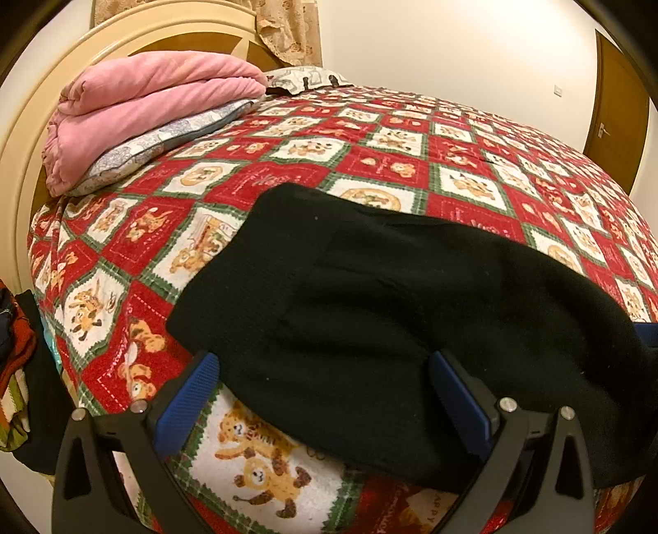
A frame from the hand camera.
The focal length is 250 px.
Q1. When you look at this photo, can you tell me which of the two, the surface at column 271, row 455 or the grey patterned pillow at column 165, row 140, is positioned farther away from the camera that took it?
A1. grey patterned pillow at column 165, row 140

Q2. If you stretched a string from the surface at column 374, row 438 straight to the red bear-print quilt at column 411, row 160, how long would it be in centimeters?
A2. 28.8

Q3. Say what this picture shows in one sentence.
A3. A gripper with blue pads is at a piece of black clothing on a bed with a red and white cover, with a pink blanket and pillows near the headboard.

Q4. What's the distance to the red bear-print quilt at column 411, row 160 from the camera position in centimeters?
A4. 26.5

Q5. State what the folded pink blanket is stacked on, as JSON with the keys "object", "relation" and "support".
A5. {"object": "folded pink blanket", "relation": "on", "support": "patterned pillow"}

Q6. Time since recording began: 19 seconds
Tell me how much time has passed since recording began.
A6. 19 seconds have passed since recording began.

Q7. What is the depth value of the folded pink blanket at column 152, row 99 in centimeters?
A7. 28.2

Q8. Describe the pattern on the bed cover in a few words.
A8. Cartoon animals in red and white squares

